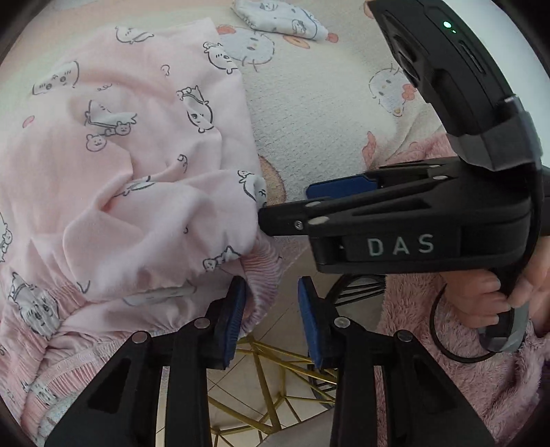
Camera distance of point <232, 161>?
A) 0.140 meters
B) 0.083 meters
A
Which one is closer to the lens, point <253, 156> or point <249, 77>, in this image?
A) point <253, 156>
B) point <249, 77>
A
Let me check the distance from point <145, 74> to point <253, 156>.
A) 0.053 meters
B) 0.167 meters
C) 0.078 meters
D) 0.114 meters
D
I need to know: is point <145, 74> over 0.08 meters from the camera?
A) Yes
B) No
A
